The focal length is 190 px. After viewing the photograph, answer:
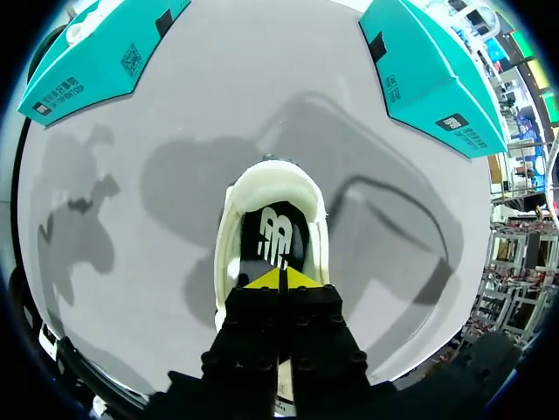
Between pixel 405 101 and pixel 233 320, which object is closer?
pixel 233 320

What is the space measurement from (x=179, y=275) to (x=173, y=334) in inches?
4.08

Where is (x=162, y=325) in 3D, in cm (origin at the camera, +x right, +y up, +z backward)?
(-16.6, -17.0, -17.3)

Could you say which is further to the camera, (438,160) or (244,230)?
(438,160)

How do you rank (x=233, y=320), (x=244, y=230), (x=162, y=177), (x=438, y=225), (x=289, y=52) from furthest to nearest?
(x=438, y=225), (x=289, y=52), (x=162, y=177), (x=244, y=230), (x=233, y=320)

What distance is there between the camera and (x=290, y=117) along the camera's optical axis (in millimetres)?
212

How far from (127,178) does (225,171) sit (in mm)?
136

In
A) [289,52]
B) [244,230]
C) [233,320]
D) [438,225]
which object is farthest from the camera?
[438,225]

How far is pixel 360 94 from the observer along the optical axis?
0.233m

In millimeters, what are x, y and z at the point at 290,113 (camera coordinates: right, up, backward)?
(11, 109, -212)

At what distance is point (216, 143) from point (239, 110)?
0.165 feet

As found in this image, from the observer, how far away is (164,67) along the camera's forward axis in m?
0.182

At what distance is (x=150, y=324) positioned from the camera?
17.0cm

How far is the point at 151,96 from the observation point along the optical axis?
179mm

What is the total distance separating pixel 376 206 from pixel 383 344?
27.1cm

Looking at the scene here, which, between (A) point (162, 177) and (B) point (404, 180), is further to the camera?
(B) point (404, 180)

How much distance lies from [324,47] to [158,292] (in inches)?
17.44

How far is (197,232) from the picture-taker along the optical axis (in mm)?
189

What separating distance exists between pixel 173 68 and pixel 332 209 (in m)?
0.302

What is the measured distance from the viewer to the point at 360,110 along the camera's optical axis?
0.231 metres

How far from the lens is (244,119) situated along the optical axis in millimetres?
202

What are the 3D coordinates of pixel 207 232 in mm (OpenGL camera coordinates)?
(-82, -34, -191)

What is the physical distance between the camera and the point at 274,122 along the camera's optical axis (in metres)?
0.208
